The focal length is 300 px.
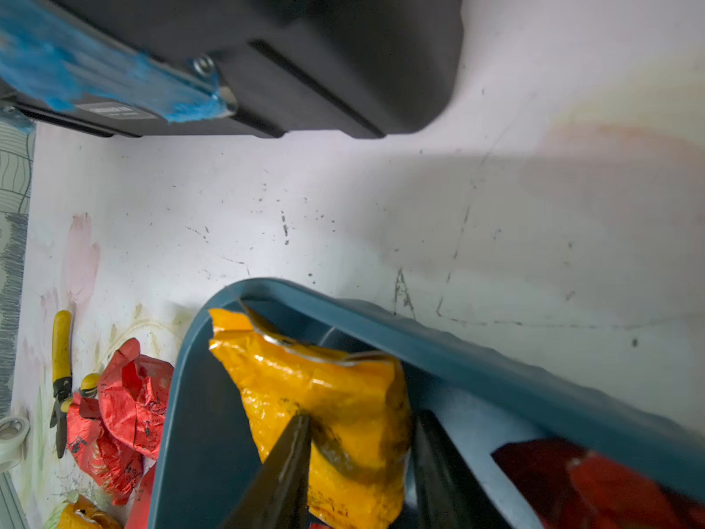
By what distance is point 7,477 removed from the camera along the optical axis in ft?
1.66

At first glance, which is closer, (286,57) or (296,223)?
(286,57)

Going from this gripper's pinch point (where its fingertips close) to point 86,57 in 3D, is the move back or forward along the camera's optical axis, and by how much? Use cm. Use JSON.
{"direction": "back", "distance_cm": 2.4}

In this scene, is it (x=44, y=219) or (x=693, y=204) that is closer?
(x=693, y=204)

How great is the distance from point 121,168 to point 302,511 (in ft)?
1.14

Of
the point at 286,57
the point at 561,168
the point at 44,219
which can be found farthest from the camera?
the point at 44,219

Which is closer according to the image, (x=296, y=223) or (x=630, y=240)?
(x=630, y=240)

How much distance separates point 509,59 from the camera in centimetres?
11.2

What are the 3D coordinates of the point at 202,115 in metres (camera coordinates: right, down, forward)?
(-0.051, -0.047, 0.100)

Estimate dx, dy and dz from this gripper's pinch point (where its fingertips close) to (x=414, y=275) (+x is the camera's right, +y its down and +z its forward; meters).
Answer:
(0.026, -0.044, 0.037)

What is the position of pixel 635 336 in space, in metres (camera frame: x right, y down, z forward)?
(0.090, 0.021, 0.093)

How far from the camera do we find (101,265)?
1.072ft

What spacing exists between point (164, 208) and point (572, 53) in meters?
0.28

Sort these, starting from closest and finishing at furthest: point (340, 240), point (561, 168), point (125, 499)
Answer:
point (561, 168), point (340, 240), point (125, 499)

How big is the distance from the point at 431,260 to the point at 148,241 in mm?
259

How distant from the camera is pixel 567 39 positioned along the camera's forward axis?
10.2cm

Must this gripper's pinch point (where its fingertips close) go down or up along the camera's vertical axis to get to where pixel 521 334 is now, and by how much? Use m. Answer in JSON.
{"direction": "up", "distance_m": 0.025}

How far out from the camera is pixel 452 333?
12.4 centimetres

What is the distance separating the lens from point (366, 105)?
103mm

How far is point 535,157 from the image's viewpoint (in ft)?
0.35

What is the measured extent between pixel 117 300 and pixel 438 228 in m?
0.33

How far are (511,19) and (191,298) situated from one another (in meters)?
0.24

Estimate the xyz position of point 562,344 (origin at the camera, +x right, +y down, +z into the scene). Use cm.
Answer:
(7.4, 2.6, 10.3)

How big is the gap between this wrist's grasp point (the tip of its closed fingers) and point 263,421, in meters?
0.03

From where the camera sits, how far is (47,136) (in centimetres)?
45.1

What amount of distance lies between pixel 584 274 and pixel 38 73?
0.17 meters

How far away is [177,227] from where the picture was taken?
0.24 metres
